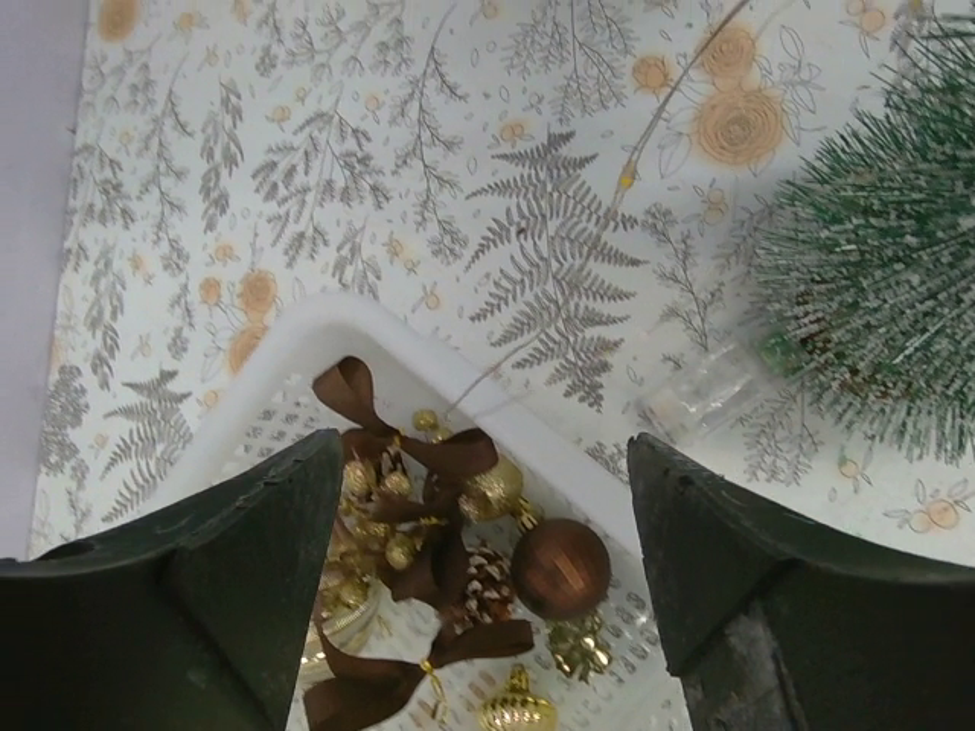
### Along the horizontal axis of the image, is the white basket near x=268, y=410 left or right of the pine cone?
Left

### As the image shows it, is the white basket near x=268, y=410 left or right of the brown ball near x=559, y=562?
Left

### Is the white basket near x=268, y=410 down or up from the brown ball as it appears in the image?
Up

### For reaching the pine cone, does the white basket near x=268, y=410 go up or down in the picture?
Down

